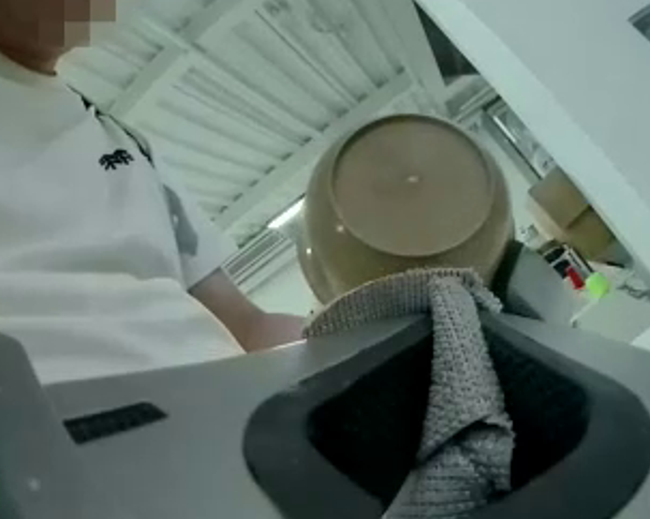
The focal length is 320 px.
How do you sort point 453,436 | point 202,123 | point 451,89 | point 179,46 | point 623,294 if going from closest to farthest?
point 453,436 < point 623,294 < point 179,46 < point 202,123 < point 451,89

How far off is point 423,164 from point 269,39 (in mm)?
2332

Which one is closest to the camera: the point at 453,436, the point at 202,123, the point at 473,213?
the point at 453,436

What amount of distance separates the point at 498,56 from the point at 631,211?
1.349 feet

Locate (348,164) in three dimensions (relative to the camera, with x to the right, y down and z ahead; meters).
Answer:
(0.008, -0.038, 0.129)

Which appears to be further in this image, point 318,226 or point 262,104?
point 262,104

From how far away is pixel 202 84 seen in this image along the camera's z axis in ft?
6.933

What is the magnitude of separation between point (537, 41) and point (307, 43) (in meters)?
2.110

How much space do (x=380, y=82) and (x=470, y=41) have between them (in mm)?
2512

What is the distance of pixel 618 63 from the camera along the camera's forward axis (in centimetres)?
32.6

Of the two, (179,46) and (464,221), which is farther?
(179,46)

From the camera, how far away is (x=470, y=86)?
2.897 meters

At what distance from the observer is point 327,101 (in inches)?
110.62

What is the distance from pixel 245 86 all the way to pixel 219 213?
1.810 m

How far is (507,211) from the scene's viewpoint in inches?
4.66

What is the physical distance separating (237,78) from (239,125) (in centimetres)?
52.2

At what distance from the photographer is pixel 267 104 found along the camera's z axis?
255.0 cm

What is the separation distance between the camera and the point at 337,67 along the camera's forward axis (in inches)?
95.19

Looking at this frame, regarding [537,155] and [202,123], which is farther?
[202,123]

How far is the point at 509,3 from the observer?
1.372 feet

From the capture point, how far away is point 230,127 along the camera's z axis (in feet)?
8.693

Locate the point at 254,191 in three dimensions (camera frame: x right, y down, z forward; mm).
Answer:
(-770, -688, 3613)

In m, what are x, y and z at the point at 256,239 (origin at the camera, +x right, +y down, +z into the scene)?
(-0.822, -0.228, 4.170)
